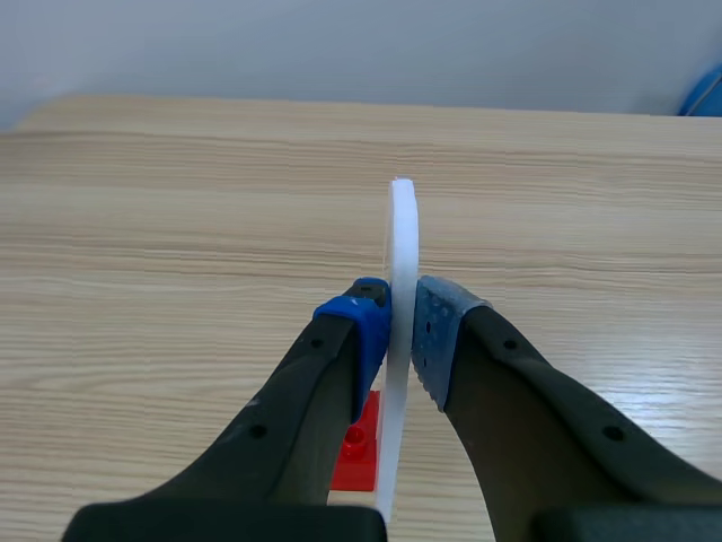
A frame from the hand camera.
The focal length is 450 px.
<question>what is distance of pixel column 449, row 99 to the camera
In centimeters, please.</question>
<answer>80.2 cm</answer>
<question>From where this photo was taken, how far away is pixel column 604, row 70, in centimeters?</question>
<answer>108.2 cm</answer>
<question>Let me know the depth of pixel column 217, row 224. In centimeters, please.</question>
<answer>30.5 cm</answer>
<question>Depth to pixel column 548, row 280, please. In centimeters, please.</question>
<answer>28.0 cm</answer>
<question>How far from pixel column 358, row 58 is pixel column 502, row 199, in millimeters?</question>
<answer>400 mm</answer>
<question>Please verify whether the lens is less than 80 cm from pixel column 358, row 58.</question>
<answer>Yes</answer>
